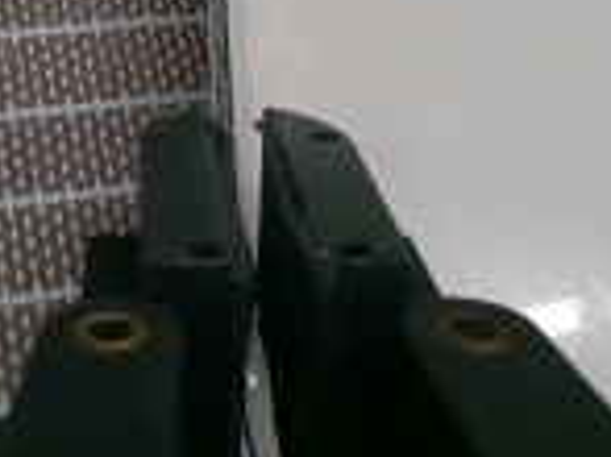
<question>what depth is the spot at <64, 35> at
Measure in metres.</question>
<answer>0.122 m</answer>
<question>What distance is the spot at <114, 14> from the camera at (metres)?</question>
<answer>0.126 m</answer>
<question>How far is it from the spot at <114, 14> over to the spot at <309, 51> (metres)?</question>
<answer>0.029 m</answer>
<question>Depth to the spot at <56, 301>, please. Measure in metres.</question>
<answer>0.108 m</answer>
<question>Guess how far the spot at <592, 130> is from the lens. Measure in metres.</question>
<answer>0.133 m</answer>
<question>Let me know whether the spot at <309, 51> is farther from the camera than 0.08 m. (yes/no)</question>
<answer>yes</answer>
